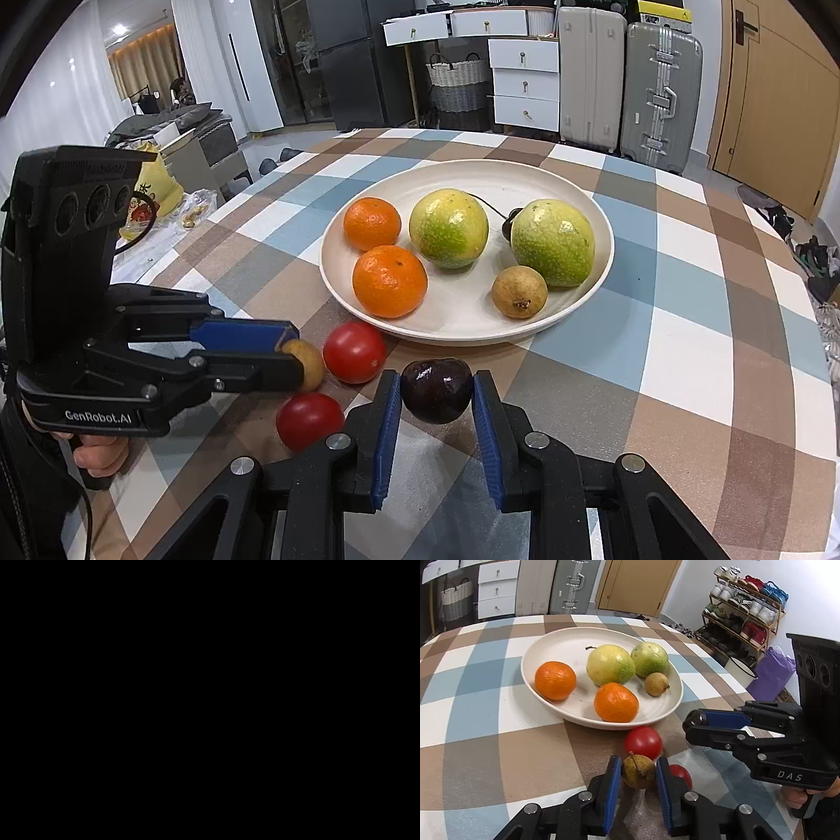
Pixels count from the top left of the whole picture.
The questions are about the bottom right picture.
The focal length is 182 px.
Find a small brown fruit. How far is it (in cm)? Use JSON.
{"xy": [656, 684], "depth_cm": 21.0}
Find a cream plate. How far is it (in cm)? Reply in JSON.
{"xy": [549, 646], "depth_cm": 21.2}
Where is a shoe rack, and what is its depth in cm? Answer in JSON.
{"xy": [743, 613], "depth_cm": 111.5}
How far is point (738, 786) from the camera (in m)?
0.173
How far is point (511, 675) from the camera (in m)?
0.177
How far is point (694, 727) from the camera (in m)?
0.152
